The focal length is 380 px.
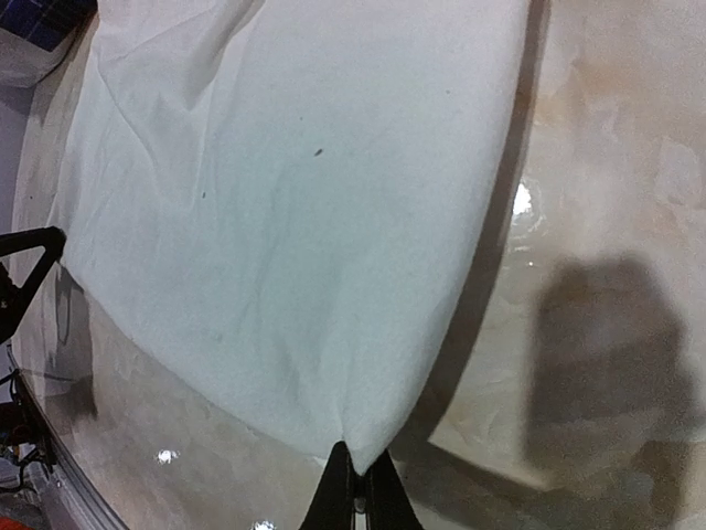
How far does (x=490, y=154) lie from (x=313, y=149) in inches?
2.15

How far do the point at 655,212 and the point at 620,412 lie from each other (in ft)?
0.163

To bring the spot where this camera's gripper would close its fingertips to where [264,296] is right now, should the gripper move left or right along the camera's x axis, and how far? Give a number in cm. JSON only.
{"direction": "left", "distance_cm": 3.1}

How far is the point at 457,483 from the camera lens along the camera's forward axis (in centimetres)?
9.4

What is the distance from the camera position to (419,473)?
0.100 m

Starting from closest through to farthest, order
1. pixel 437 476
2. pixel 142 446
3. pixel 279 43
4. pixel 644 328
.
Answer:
1. pixel 644 328
2. pixel 437 476
3. pixel 279 43
4. pixel 142 446

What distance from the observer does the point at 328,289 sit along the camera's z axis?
111 millimetres

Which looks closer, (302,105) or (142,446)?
(302,105)

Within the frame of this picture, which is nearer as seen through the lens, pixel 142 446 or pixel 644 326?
pixel 644 326

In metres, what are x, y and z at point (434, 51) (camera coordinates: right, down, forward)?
(0.022, -0.060, 0.094)

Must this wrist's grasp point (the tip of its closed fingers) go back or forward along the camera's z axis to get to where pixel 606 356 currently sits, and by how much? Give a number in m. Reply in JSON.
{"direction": "back", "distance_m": 0.017}

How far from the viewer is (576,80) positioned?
3.11 inches

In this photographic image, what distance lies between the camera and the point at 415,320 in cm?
9.3

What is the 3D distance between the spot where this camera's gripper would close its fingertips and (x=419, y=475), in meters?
0.022

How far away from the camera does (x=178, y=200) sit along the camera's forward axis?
5.90 inches

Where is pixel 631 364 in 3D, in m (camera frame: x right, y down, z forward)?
(0.067, 0.025, 0.072)

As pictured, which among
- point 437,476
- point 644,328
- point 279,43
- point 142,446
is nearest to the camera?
point 644,328

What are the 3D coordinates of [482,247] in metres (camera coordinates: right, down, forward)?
(0.033, -0.004, 0.093)

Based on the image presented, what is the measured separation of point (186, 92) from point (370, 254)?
12.2 cm

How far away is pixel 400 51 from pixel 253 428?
0.142 metres

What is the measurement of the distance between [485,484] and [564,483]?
22 mm

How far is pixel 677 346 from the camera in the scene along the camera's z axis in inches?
2.60

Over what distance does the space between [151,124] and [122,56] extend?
83 mm

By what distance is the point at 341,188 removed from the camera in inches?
4.30

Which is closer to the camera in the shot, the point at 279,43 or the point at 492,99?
the point at 492,99

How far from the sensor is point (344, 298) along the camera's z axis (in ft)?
0.354

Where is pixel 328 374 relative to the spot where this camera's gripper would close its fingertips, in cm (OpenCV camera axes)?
(-0.9, -1.9, 1.6)
